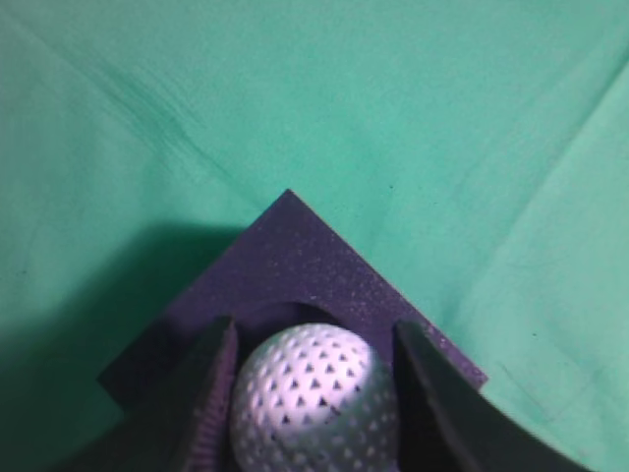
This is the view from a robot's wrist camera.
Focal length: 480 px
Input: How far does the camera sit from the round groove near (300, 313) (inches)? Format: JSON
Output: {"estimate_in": 6.0}
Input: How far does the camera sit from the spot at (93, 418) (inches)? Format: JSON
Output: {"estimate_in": 9.2}
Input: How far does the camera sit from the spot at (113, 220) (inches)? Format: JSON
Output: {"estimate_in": 10.0}
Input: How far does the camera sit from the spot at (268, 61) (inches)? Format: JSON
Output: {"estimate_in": 10.5}
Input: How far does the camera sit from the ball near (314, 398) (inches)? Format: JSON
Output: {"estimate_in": 3.8}
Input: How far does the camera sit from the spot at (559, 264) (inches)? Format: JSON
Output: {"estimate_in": 9.0}
